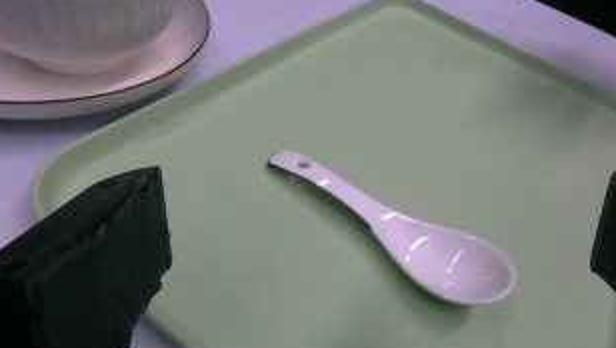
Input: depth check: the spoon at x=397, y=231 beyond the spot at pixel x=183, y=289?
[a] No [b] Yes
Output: b
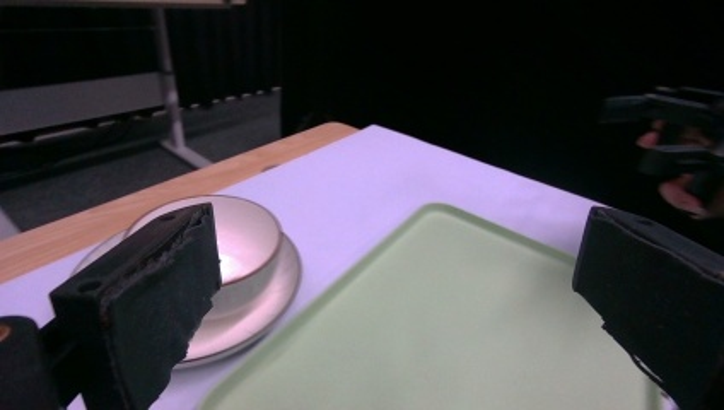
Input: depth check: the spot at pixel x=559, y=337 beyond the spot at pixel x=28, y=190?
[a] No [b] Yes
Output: a
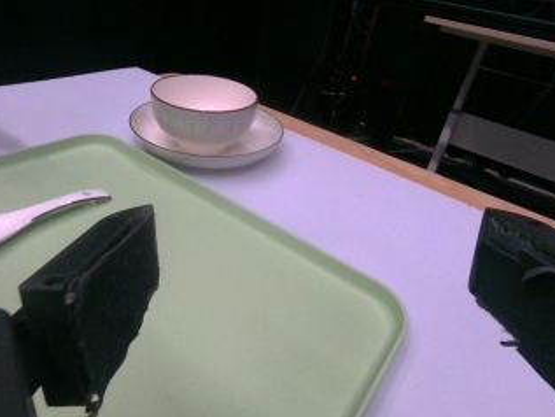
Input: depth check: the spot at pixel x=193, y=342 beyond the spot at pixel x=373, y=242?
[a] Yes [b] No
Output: b
